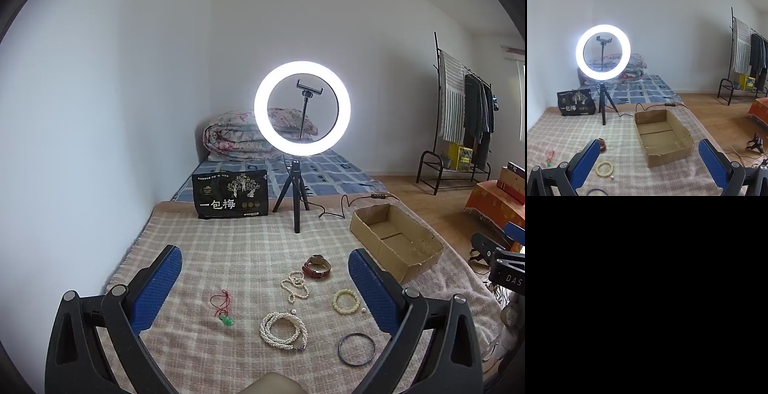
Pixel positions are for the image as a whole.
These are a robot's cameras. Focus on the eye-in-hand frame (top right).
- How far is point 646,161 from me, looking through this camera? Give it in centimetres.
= 33.0
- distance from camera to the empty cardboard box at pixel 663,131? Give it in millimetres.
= 485
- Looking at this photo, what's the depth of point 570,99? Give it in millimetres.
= 566
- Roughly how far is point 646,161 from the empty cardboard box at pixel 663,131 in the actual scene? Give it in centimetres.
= 17.9
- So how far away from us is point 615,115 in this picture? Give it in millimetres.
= 616
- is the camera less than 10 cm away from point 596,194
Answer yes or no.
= no
